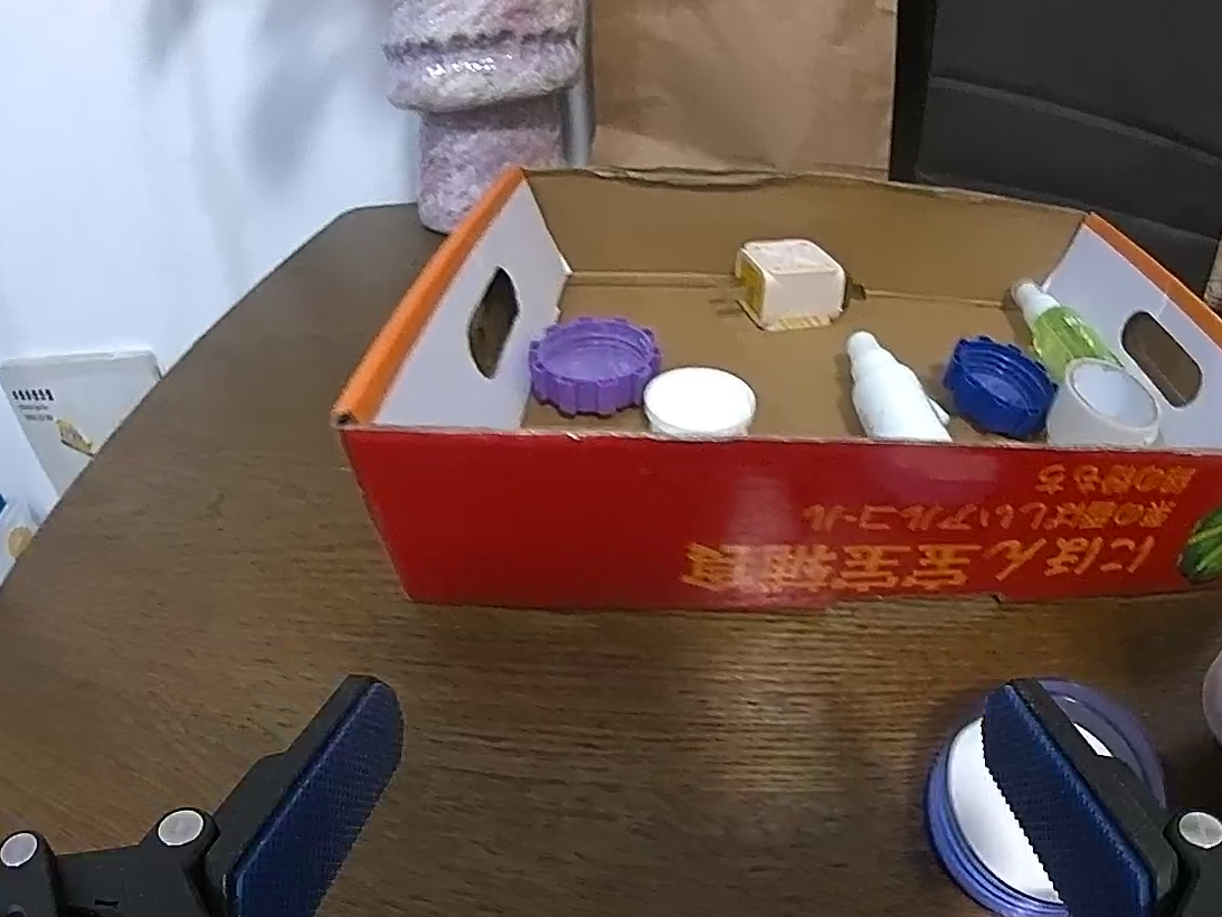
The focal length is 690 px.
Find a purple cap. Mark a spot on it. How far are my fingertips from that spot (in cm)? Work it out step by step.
Where the fingertips would meet: at (687, 658), depth ≈ 13.1 cm
Purple cap: at (591, 367), depth ≈ 26.6 cm
Forward = object depth − fingertip depth = 26.6 − 13.1 = 13.5 cm
Right of the fingertips ≈ -3.8 cm
Down from the fingertips ≈ -7.8 cm
Straight-line distance = √(forward² + right² + down²) = √(13.5² + (-3.8)² + (-7.8)²) = 16.0 cm
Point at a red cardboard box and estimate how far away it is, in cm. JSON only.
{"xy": [511, 503], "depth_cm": 16.9}
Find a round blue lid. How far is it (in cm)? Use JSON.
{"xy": [1002, 387], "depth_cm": 26.8}
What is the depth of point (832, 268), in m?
0.320
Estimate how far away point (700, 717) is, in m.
0.179
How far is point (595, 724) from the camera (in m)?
0.176
